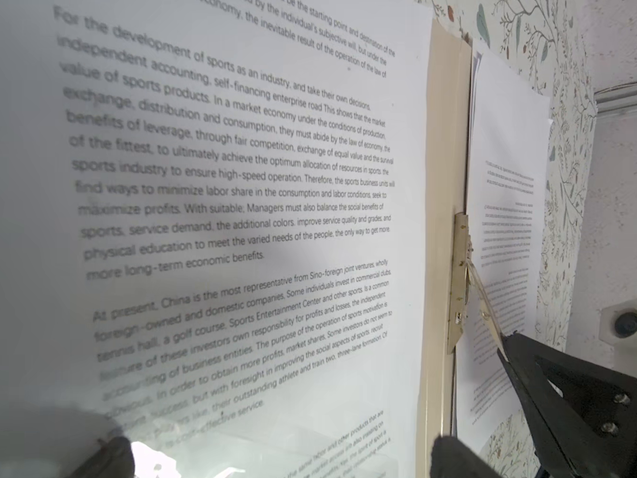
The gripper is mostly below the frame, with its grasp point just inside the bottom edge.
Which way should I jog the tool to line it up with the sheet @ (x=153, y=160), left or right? left
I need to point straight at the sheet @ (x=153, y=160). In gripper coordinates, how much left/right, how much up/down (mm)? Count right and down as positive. -39, -73
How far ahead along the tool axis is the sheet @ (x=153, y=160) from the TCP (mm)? 40
